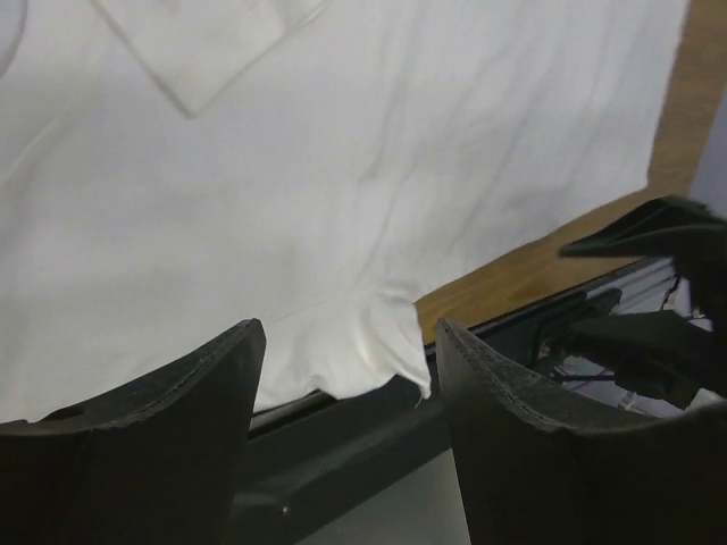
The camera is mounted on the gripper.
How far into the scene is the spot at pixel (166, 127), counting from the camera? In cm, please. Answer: about 20cm
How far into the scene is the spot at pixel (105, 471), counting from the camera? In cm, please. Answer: about 6cm
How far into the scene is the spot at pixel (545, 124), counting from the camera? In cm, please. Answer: about 39cm
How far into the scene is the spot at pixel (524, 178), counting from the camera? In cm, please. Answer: about 39cm
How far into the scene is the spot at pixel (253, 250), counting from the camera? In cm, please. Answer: about 25cm
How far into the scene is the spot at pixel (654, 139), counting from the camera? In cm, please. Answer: about 54cm
